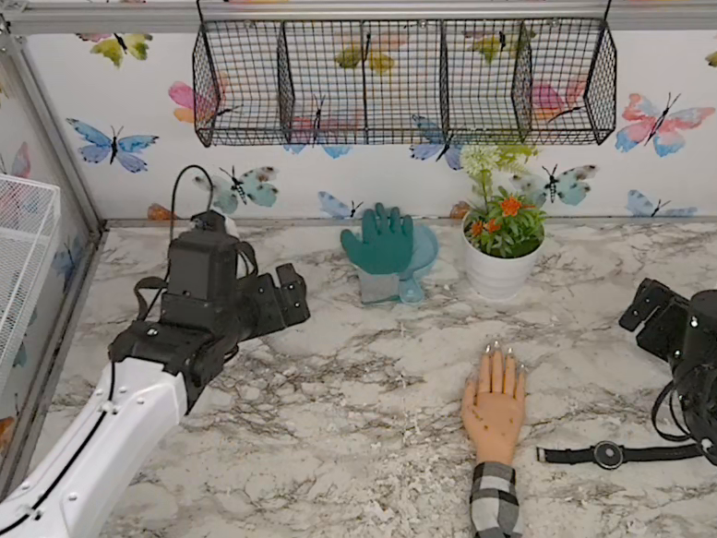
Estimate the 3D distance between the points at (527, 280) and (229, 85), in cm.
54.7
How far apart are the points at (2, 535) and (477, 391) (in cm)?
67.0
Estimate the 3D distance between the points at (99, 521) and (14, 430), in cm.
65.6
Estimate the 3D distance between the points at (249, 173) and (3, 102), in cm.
37.7
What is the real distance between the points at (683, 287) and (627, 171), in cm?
21.5
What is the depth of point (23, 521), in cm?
44.4
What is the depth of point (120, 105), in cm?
106.5
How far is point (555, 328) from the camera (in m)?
1.090
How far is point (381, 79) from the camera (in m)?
1.009
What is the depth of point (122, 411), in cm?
52.6
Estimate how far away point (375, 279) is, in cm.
113.3
